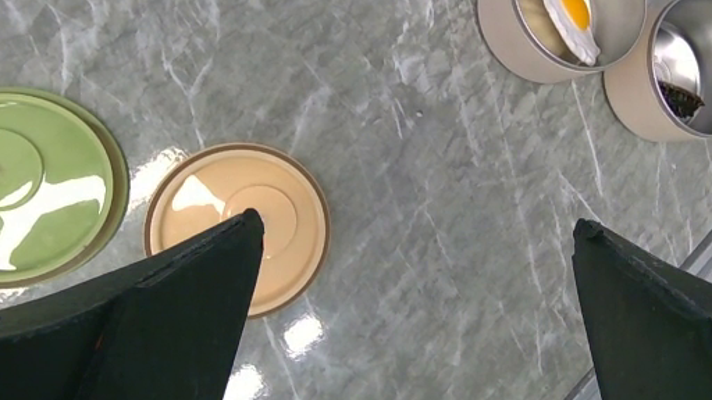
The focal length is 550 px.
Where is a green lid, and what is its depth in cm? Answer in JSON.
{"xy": [54, 178], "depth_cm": 31.1}
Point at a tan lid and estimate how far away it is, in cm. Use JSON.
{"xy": [224, 181], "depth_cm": 34.6}
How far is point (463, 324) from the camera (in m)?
0.410
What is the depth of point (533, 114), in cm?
43.9
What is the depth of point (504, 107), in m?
0.430
